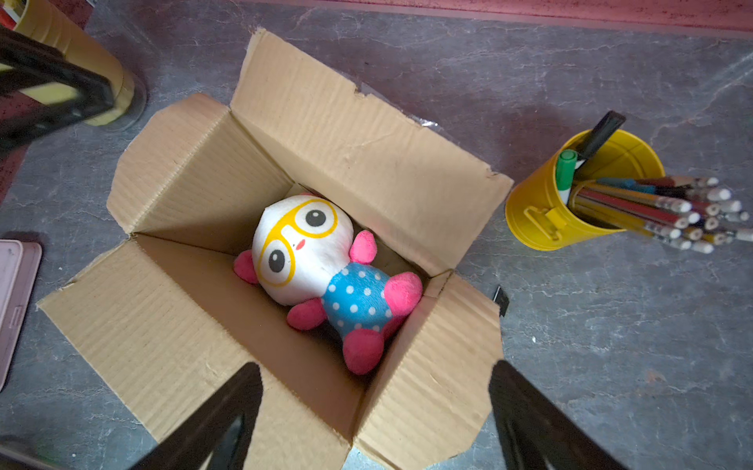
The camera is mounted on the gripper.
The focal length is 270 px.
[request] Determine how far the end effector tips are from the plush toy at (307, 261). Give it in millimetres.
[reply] 193 mm
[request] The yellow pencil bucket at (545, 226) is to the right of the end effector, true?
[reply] yep
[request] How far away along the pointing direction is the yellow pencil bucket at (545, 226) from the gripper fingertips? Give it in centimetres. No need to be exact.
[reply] 18 cm
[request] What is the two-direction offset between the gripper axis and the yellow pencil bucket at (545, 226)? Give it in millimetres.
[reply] 183 mm right, 34 mm down
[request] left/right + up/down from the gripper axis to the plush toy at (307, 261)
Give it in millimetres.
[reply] 64 mm left, 65 mm down
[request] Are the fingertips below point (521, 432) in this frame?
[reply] nope
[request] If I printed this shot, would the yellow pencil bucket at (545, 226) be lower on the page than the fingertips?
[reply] nope
